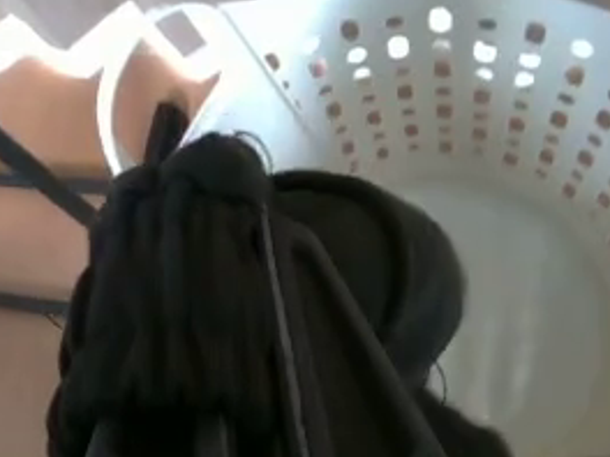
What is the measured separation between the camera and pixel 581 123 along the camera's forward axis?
0.677 m

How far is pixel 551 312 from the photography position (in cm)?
79.2

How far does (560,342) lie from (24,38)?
820 mm

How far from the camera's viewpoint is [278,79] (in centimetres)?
65.9

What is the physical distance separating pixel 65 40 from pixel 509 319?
66.6 centimetres

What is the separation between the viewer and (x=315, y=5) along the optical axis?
1.999ft

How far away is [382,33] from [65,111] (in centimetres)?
54.6

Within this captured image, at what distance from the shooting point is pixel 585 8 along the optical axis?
0.574 metres

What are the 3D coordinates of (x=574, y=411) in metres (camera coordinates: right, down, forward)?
(0.244, 0.171, 0.731)

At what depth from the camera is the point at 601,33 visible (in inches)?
22.97

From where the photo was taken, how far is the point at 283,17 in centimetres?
61.1

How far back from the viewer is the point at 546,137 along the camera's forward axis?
28.51 inches

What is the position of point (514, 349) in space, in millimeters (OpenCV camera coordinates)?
(205, 123, 789)

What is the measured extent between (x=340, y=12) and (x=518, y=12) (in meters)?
0.131

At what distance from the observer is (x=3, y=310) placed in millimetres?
919

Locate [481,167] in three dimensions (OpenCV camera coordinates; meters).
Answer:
(0.177, -0.061, 0.815)

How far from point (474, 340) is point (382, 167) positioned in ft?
0.664

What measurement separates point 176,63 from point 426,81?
42.8 centimetres
